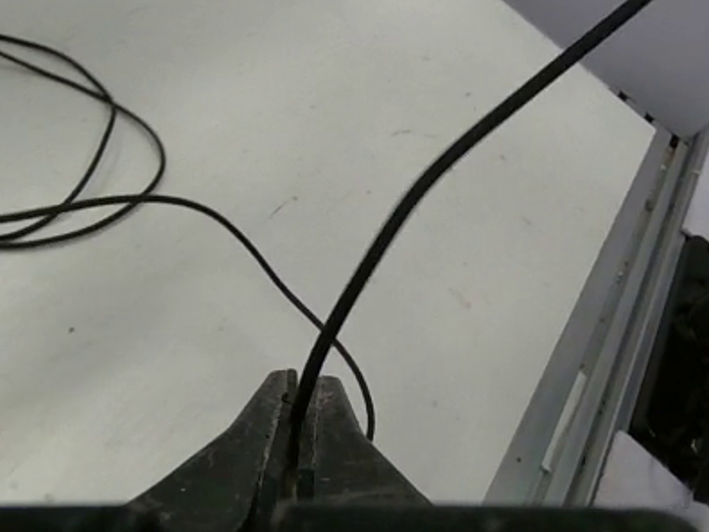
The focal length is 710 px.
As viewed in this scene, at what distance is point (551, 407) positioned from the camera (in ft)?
1.180

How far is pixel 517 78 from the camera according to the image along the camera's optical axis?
1.750 feet

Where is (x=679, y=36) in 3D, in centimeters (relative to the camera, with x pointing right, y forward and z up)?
(27.7, 62.0, 19.5)

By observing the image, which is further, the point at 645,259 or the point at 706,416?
the point at 645,259

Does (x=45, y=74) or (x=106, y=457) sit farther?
(x=45, y=74)

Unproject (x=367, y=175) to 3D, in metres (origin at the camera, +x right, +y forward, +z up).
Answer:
(0.007, 0.392, 0.049)

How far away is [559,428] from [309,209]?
168 millimetres

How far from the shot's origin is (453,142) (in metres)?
0.406

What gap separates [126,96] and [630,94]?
19.15 inches

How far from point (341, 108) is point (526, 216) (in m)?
0.130

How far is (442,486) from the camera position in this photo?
0.978ft

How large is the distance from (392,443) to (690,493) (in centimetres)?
17.5

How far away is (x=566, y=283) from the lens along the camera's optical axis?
0.418 metres

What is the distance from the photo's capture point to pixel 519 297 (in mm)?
391

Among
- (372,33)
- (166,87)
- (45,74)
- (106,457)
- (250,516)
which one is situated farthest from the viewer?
(372,33)

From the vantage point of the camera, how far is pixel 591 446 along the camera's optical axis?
35.8 cm

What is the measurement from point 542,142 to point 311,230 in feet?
0.729

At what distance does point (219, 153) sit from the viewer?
0.350m

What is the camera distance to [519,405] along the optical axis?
0.346 m

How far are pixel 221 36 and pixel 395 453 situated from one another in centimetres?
25.3

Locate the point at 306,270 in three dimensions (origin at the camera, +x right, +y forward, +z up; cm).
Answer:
(-2.3, 33.2, -0.2)

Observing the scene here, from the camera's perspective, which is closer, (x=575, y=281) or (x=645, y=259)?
(x=575, y=281)

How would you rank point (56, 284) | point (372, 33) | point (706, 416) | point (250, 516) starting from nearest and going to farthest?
point (250, 516) < point (56, 284) < point (706, 416) < point (372, 33)
